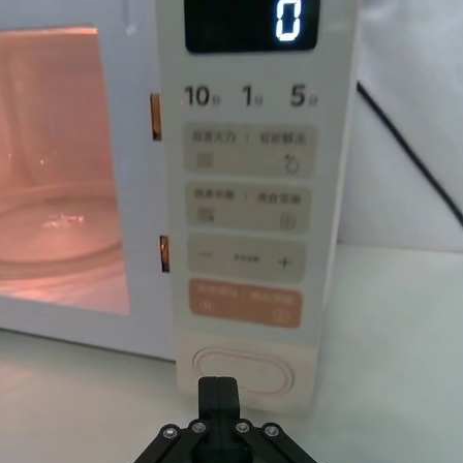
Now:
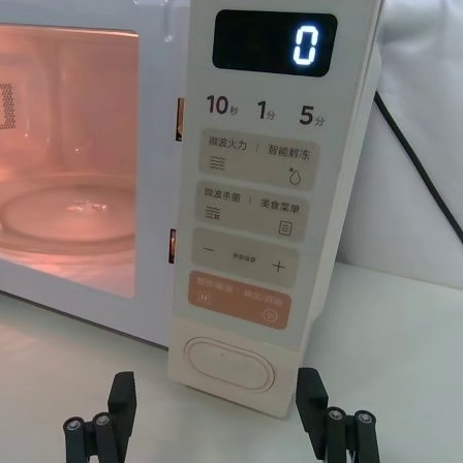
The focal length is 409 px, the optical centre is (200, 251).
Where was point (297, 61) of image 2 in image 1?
[280, 37]
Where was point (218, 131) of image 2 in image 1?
[202, 125]
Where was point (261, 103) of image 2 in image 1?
[247, 89]
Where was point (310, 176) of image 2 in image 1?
[309, 161]
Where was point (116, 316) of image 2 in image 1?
[113, 336]
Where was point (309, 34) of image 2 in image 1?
[291, 5]
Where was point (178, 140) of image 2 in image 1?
[156, 139]
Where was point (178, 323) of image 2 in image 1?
[182, 336]
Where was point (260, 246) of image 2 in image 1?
[263, 243]
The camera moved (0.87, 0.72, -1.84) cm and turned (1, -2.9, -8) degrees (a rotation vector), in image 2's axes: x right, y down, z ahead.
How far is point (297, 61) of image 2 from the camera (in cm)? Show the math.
Match in image 1: (280, 37)
Lens distortion: small
With the camera's turn undone = (280, 37) rotated by (-1, 2.9, 8) degrees = (330, 58)
Disparity in x = 330 - 297 = 33 px
Pixels from centre = 330 - 200 = 130 px
Depth = (focal length × move right - pixels from centre × move ahead) / disparity = (409 × 0.87 - 130 × (-1.84)) / 33 = (355.83 - (-239.2)) / 33 = 595.03 / 33 = 18.0 cm
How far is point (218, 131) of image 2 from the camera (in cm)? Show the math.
Match in image 1: (202, 125)
Lens distortion: small
With the camera's turn undone = (202, 125) rotated by (-1, 2.9, 8) degrees = (240, 135)
Disparity in x = 240 - 218 = 22 px
Pixels from centre = 240 - 200 = 40 px
Depth = (focal length × move right - pixels from centre × move ahead) / disparity = (409 × 0.87 - 40 × (-1.84)) / 22 = (355.83 - (-73.6)) / 22 = 429.43 / 22 = 19.5 cm
